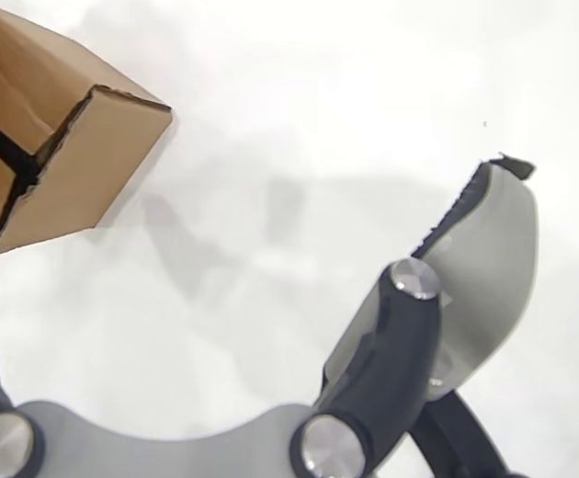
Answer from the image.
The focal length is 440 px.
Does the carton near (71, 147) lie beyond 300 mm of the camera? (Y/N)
N.
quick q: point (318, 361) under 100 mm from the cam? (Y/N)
N.
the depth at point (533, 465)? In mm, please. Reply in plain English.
About 227 mm.
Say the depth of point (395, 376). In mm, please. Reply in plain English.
Estimated at 75 mm.
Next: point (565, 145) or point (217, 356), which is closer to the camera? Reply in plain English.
It's point (565, 145).
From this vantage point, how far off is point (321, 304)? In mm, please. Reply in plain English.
Around 226 mm.
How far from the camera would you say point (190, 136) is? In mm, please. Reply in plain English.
Maybe 218 mm.
